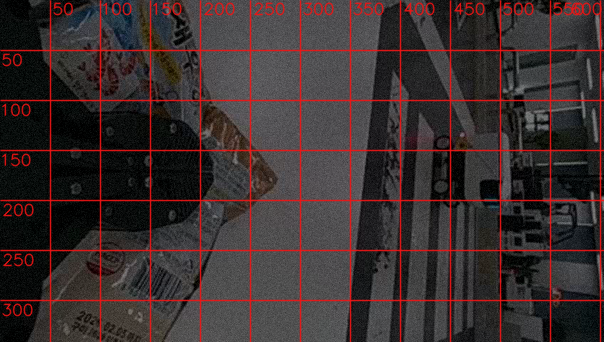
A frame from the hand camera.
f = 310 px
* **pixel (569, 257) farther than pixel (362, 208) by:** 27.3 feet
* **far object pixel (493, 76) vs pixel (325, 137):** Pixel (493, 76)
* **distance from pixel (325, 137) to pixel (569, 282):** 41.9 feet
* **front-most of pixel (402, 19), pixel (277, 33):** Pixel (277, 33)
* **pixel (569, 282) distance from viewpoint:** 33.4 feet
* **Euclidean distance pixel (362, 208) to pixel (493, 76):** 19.7 feet
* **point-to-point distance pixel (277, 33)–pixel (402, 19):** 6.0 feet
